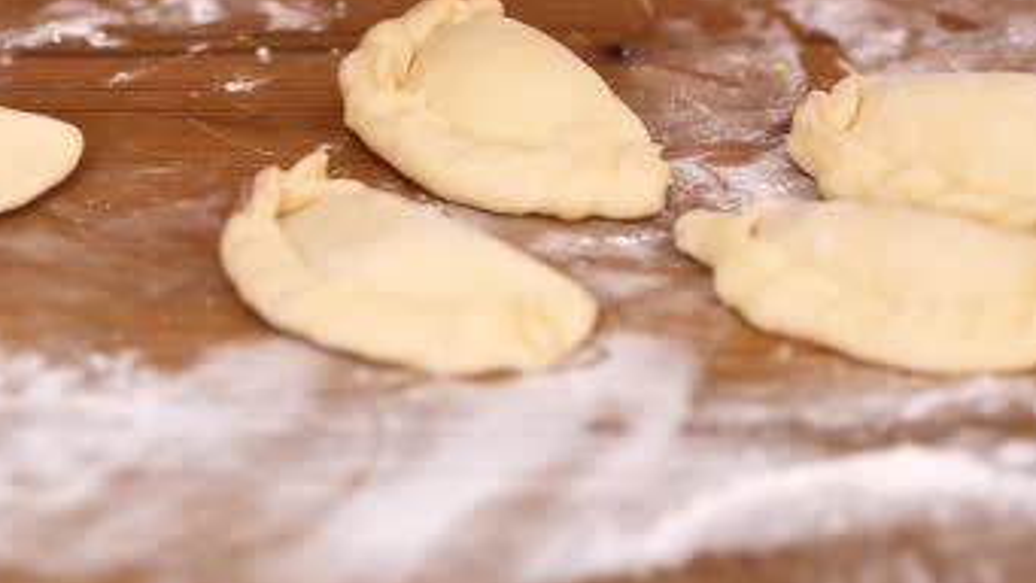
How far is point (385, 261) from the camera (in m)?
0.994
